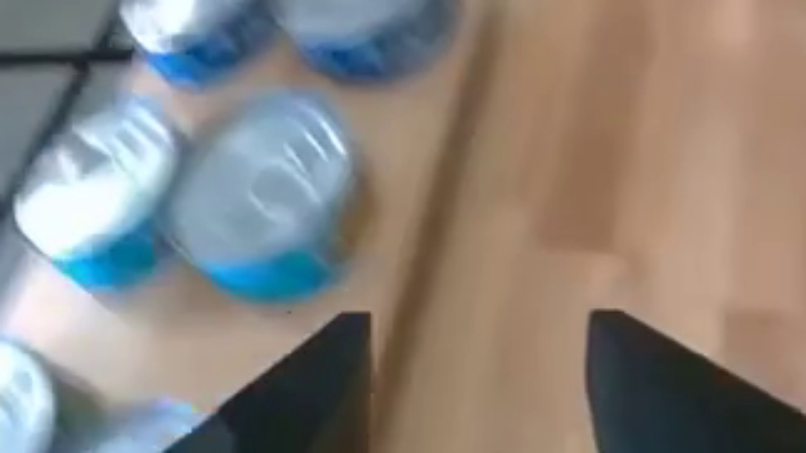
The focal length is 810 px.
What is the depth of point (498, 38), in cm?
43.2
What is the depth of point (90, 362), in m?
0.343
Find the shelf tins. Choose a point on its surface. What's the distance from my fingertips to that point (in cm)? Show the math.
Where the fingertips would meet: pixel (490, 353), depth ≈ 11.0 cm
Shelf tins: pixel (267, 185), depth ≈ 32.3 cm
Ahead = object depth - fingertip depth = 32.3 - 11.0 = 21.3 cm
Right of the fingertips ≈ -6.9 cm
Down from the fingertips ≈ -3.0 cm
Distance = √(ahead² + right² + down²) = √(21.3² + (-6.9)² + (-3.0)²) = 22.6 cm
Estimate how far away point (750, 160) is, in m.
0.342
